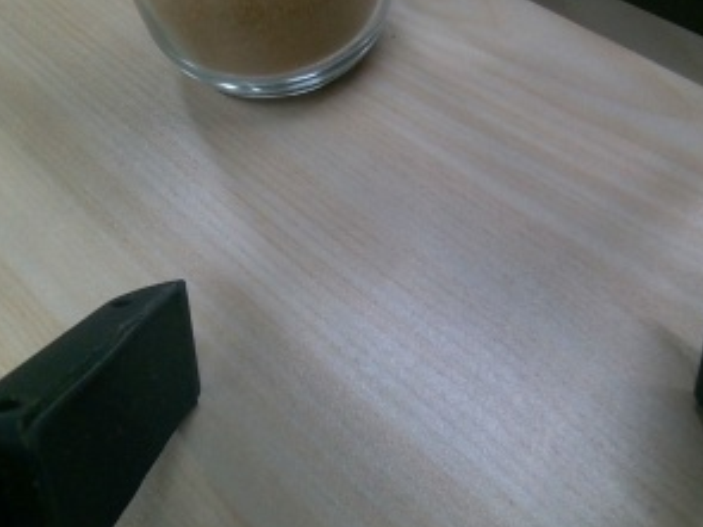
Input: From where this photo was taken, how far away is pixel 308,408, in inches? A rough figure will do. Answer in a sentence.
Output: Pixel 308,408 lies at roughly 5 inches from the camera.
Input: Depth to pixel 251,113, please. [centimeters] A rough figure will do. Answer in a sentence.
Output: Pixel 251,113 has a depth from the camera of 17 centimeters.
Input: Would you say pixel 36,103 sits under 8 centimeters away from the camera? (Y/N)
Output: N
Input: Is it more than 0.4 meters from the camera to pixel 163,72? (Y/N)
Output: N
